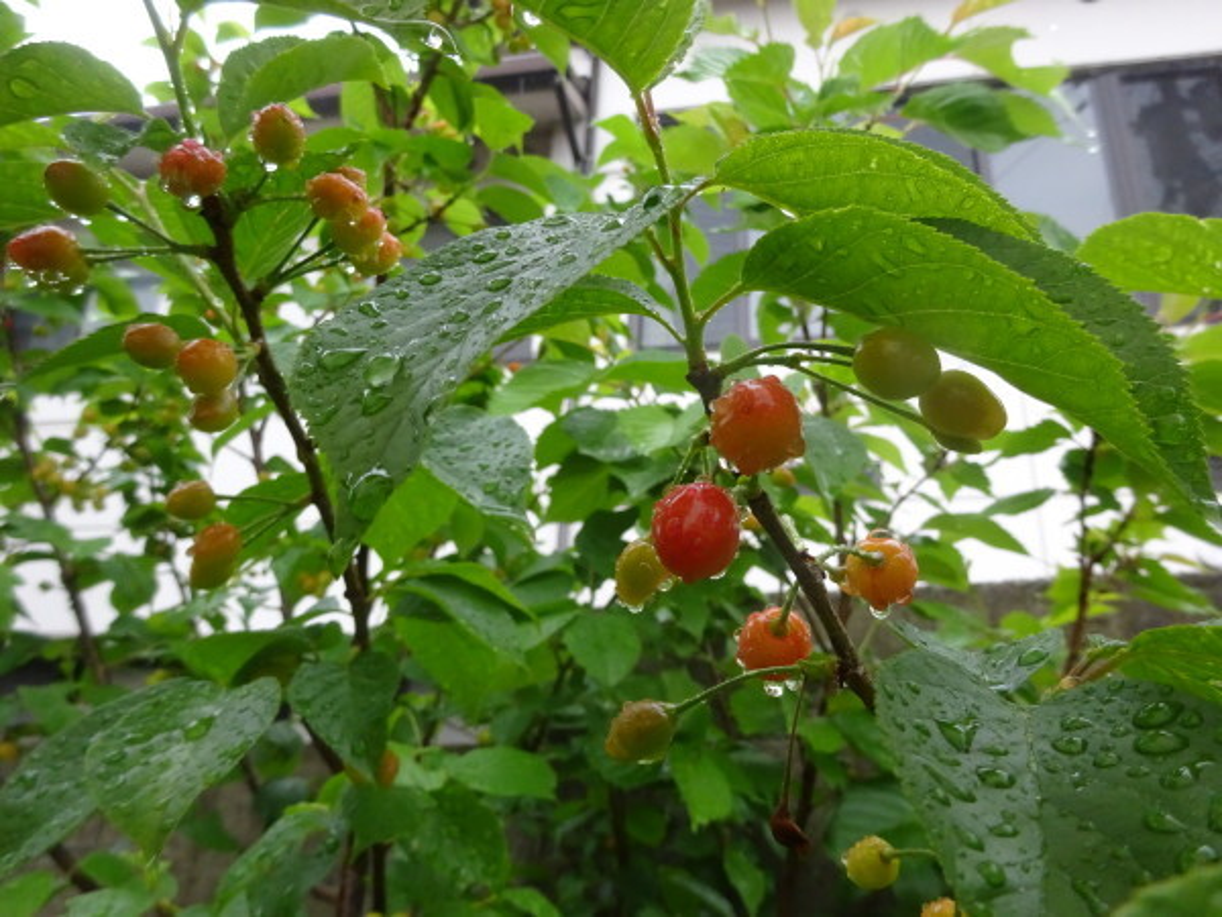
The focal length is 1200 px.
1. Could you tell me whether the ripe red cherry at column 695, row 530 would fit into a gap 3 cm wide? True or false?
true
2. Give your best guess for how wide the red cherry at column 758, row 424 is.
1.5 cm
